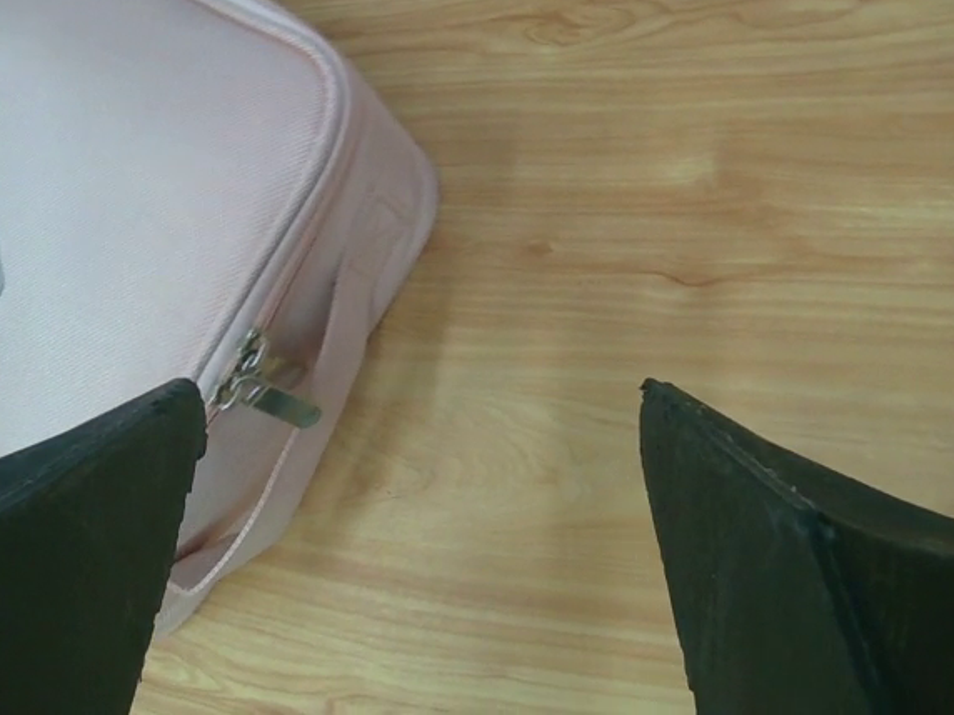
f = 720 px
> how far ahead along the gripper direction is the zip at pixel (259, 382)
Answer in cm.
approx. 4 centimeters
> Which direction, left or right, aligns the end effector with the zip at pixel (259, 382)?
left
